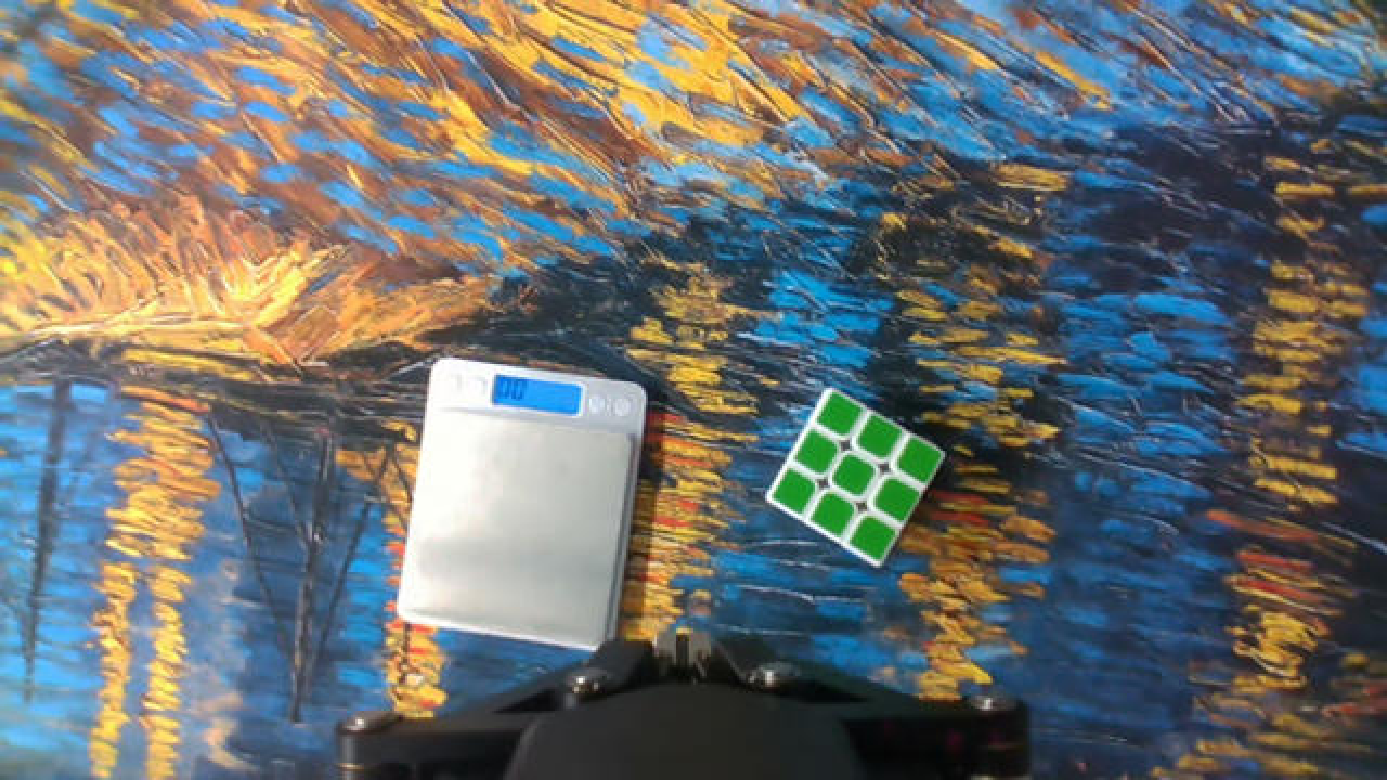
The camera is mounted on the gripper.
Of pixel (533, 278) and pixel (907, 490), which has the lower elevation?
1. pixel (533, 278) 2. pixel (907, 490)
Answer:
1
